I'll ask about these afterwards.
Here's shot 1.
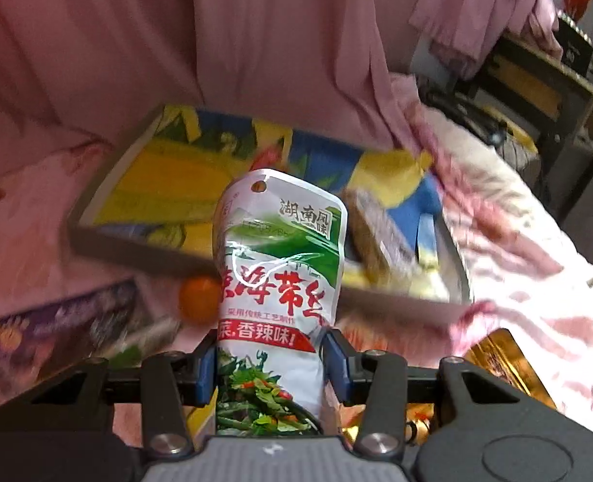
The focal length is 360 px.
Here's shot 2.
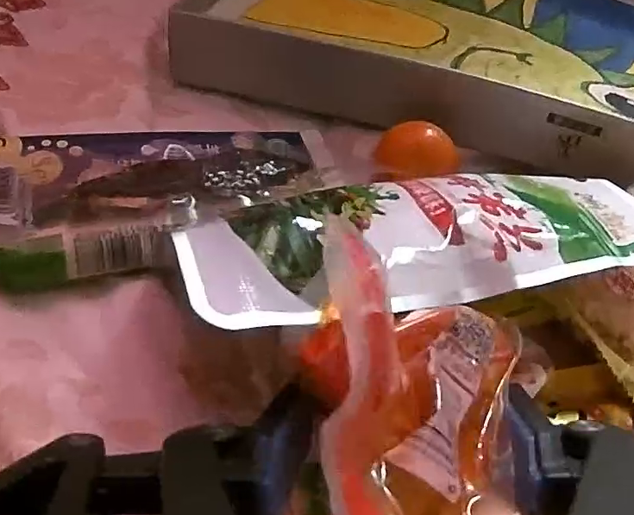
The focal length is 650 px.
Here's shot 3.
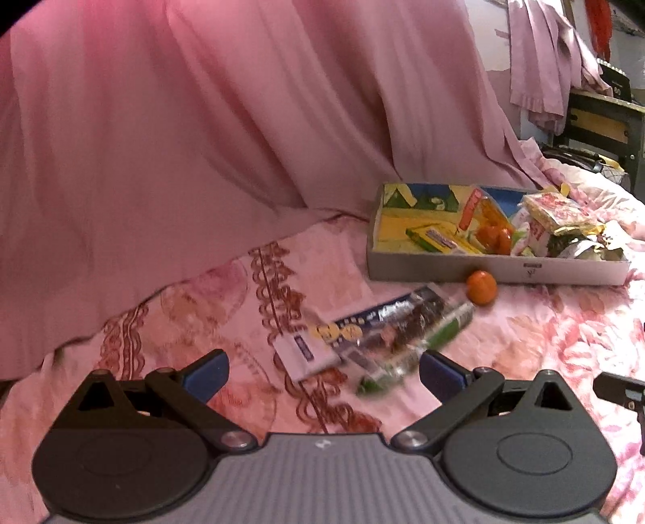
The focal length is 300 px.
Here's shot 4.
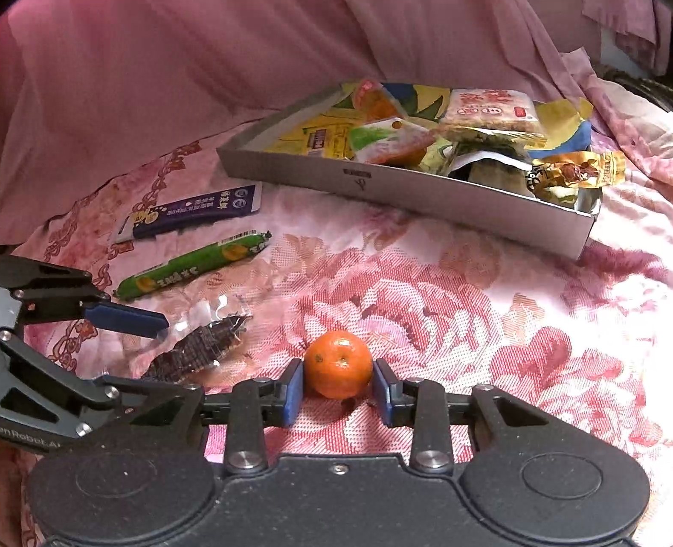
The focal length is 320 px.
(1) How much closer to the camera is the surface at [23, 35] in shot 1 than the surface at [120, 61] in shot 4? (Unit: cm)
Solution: 13
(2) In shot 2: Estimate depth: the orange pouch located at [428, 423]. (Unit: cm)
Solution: 13
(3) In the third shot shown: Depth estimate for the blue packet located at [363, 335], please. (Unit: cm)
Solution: 24
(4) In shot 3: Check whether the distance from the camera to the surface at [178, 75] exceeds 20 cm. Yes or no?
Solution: Yes.
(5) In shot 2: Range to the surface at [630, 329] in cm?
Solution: 18
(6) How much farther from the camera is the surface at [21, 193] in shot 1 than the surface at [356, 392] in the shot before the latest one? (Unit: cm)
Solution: 7
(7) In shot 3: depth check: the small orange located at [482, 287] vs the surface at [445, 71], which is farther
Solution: surface at [445, 71]
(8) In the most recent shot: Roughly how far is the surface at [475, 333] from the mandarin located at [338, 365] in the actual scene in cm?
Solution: 8
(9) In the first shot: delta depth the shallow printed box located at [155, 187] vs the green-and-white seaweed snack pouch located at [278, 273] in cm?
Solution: 20
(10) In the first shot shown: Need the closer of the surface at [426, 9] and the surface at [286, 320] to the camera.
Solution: surface at [286, 320]
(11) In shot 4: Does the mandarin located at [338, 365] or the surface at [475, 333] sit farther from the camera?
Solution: surface at [475, 333]
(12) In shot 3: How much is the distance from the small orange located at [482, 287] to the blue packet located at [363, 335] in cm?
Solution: 13
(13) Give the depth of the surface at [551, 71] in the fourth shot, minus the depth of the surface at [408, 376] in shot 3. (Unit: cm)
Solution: 12
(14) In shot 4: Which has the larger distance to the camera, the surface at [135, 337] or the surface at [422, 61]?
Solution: surface at [422, 61]
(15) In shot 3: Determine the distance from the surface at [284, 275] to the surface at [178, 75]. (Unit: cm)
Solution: 35
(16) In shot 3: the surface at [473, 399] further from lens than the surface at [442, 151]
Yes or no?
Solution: No.
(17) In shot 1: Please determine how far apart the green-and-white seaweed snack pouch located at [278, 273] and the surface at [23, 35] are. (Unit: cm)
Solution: 39
